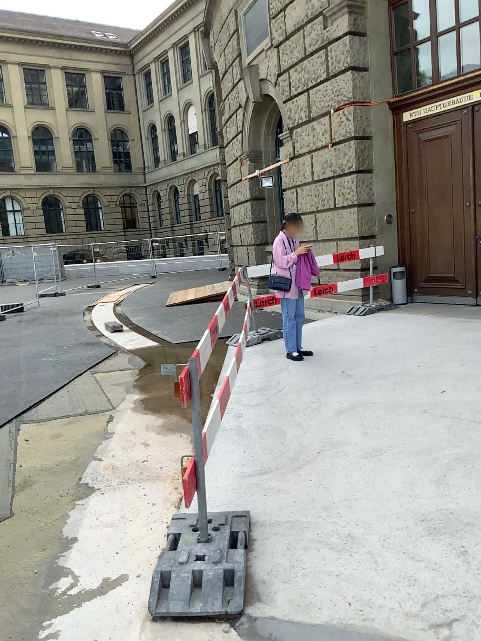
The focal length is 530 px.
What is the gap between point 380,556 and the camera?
2.46m

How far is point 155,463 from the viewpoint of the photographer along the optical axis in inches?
152

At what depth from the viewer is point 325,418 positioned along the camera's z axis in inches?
165

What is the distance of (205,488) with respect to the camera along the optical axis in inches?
122

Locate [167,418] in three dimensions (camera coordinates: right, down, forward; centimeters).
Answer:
(-67, 91, 488)

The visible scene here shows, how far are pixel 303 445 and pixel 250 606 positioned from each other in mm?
1585

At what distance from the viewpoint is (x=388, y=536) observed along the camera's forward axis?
8.57 ft

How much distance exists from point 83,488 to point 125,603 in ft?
4.28

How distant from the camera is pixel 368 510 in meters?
2.84

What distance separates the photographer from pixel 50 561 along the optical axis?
2717 millimetres

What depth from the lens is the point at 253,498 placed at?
3.08 m

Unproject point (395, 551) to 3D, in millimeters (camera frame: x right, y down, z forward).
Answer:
(722, 1086, 2494)

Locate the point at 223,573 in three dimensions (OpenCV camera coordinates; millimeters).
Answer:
(-79, 1093, 2287)

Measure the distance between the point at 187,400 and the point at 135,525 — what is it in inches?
40.4

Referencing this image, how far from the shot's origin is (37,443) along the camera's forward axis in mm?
4645
